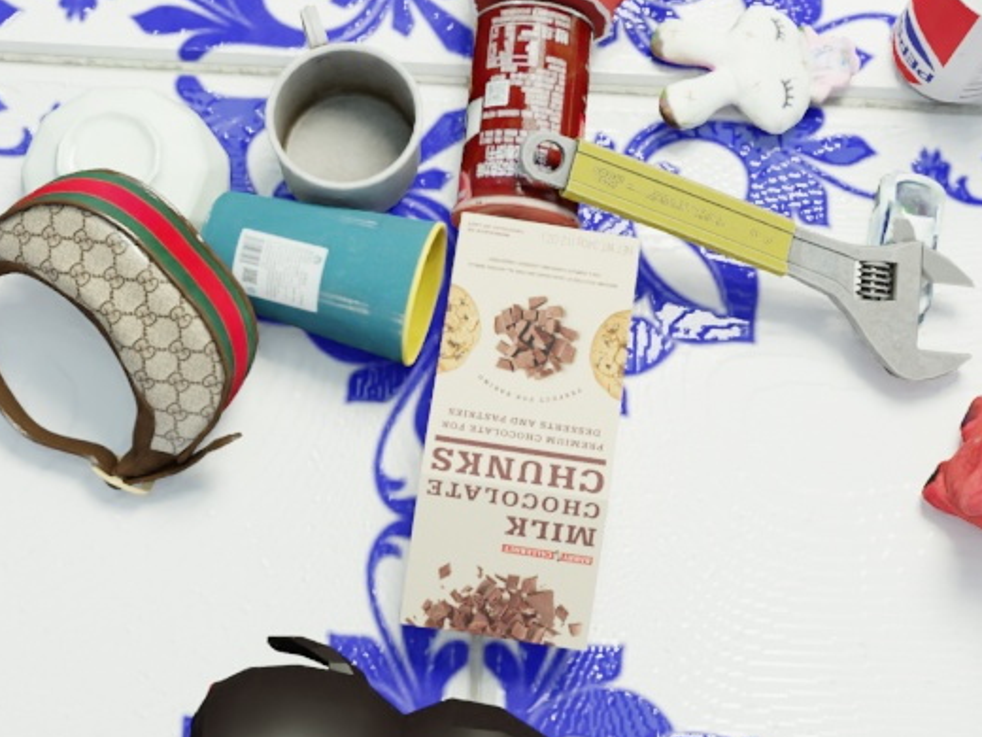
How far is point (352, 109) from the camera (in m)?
0.923
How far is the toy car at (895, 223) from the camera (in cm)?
97.0
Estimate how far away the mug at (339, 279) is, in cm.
92.7
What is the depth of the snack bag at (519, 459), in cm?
90.1
